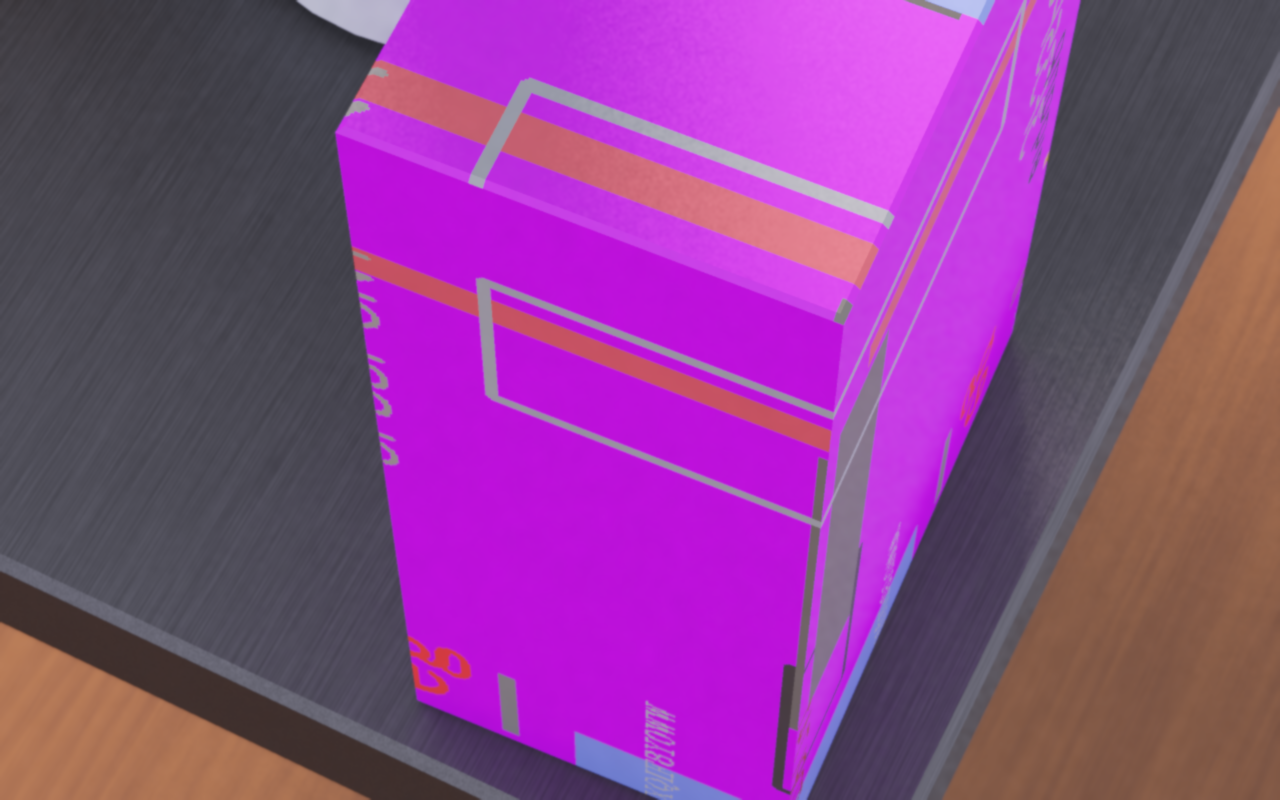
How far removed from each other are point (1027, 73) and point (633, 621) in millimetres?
95

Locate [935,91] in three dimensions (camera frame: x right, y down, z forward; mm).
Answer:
(34, -36, 400)

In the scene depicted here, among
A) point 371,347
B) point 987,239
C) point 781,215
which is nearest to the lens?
point 781,215

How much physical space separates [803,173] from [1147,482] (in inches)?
47.48

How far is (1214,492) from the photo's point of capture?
1.577 metres

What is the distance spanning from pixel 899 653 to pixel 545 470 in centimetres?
11.9

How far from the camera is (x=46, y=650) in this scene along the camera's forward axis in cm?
154.0

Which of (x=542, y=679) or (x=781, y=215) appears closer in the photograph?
(x=781, y=215)

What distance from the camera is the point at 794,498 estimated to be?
1.409 ft

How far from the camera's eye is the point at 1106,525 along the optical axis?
157.0cm

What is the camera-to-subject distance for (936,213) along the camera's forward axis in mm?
428

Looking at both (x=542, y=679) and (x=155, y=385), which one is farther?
(x=155, y=385)

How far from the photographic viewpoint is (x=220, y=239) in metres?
0.590

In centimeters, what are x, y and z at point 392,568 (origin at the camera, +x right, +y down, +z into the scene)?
(-4.0, 2.8, 56.1)

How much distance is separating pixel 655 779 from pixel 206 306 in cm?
11.7

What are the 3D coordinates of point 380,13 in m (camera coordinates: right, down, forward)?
(-0.045, -0.067, 0.595)

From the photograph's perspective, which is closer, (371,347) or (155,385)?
(371,347)

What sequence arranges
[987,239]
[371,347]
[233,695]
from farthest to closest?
[233,695] > [987,239] > [371,347]

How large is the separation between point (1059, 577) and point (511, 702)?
1047 mm

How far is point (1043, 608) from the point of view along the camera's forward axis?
155.0cm

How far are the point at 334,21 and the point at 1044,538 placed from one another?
0.155 metres

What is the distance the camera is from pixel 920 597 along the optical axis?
559 millimetres

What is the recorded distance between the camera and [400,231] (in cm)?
41.2
